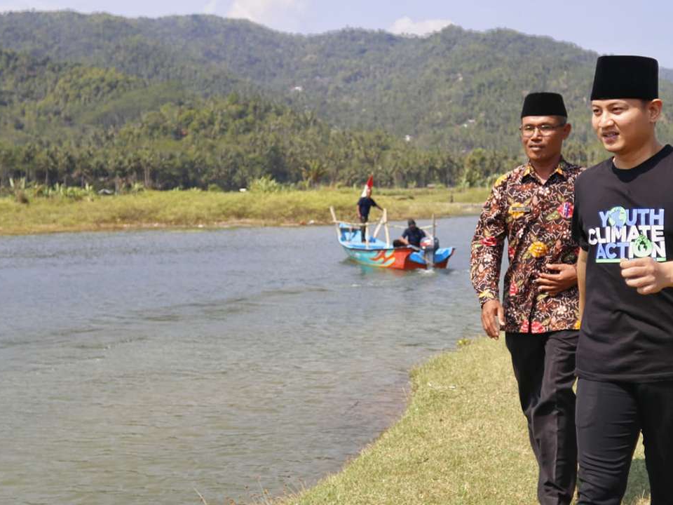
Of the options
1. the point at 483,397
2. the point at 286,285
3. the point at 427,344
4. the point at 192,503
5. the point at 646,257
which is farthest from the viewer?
the point at 286,285

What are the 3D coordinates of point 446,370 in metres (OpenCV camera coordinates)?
(1.45, 1.55, 12.15)

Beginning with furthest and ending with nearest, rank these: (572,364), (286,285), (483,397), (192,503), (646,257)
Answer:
1. (286,285)
2. (483,397)
3. (192,503)
4. (572,364)
5. (646,257)

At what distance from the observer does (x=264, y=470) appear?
9103 millimetres

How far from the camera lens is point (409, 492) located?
22.3 ft

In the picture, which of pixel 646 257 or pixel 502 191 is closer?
pixel 646 257

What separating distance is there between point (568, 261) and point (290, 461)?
4594 millimetres

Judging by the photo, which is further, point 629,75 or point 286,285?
point 286,285

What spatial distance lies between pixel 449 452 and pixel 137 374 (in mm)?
7581

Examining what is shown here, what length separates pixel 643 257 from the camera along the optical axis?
354 centimetres

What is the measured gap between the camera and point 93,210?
7052 cm

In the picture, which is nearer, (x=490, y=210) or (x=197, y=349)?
(x=490, y=210)

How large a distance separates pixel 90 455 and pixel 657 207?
760 cm

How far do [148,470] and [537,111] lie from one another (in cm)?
556

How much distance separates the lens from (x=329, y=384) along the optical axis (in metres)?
12.9

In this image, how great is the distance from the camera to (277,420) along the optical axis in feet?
36.1

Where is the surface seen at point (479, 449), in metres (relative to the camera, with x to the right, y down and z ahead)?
(1.21, 1.67, 7.84)

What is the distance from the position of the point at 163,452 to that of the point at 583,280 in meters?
6.57

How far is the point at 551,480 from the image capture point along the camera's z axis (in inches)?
223

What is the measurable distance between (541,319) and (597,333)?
65.5 inches

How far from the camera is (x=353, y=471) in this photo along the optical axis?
24.9ft

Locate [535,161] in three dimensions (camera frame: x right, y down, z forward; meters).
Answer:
(1.24, -0.56, 5.76)

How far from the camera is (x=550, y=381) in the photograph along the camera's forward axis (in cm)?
558
